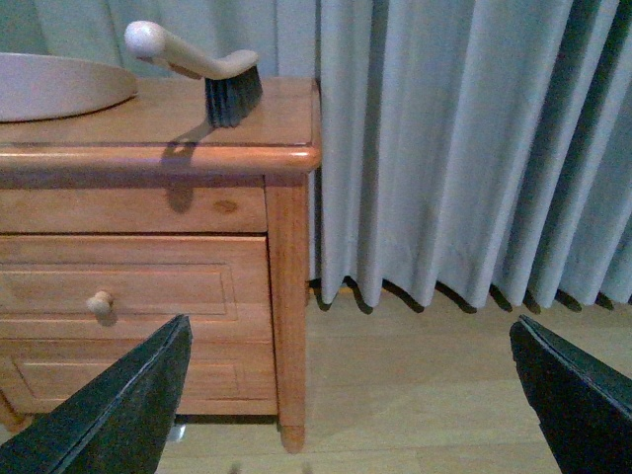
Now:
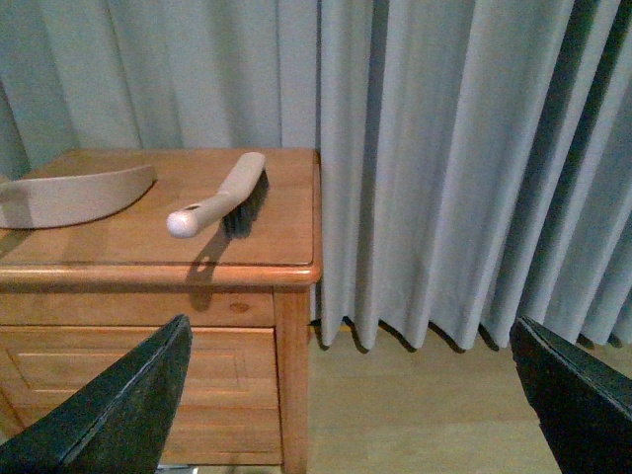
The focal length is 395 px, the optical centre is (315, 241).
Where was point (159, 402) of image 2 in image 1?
on the gripper
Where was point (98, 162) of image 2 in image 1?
hidden
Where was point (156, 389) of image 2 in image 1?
on the gripper
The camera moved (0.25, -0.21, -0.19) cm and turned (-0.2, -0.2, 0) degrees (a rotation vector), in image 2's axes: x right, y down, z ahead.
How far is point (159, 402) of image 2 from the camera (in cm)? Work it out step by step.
Match in image 1: it moves with the camera, so can't triangulate
Depth by eye ≈ 8.4 cm
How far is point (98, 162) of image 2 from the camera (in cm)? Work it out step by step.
Match in image 1: hidden, so can't triangulate
Depth by eye ≈ 66.9 cm
